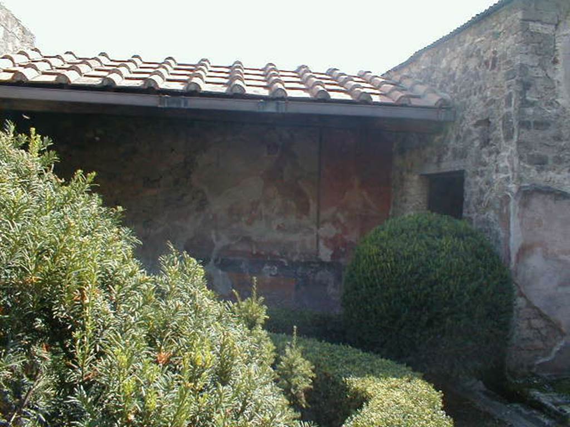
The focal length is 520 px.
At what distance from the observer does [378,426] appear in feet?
8.93

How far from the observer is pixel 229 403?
1726mm

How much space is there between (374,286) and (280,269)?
240cm

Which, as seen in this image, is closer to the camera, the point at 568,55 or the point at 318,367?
the point at 318,367

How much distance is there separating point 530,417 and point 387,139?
394cm

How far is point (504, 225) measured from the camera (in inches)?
188

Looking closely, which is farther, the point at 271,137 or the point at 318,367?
the point at 271,137

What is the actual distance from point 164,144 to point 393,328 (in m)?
3.77

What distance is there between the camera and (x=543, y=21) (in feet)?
15.7

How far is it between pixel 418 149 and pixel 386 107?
123cm

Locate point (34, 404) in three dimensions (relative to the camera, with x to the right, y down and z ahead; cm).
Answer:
(-72, 55, 149)

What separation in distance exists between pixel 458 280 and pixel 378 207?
9.12 feet

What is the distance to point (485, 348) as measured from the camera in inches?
170

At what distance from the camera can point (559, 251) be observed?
4770 mm

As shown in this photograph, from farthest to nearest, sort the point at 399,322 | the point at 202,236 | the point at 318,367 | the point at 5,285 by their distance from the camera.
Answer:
1. the point at 202,236
2. the point at 399,322
3. the point at 318,367
4. the point at 5,285

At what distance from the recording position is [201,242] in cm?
664

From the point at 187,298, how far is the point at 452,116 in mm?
4417

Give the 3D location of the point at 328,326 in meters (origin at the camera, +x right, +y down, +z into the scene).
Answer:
(0.42, 1.10, 5.07)

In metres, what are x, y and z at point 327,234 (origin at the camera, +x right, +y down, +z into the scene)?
(0.55, 0.28, 6.81)

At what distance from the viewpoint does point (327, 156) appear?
22.4ft

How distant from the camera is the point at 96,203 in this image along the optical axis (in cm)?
216

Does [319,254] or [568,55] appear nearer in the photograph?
[568,55]

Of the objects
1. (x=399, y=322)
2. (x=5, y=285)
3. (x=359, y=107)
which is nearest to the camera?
(x=5, y=285)
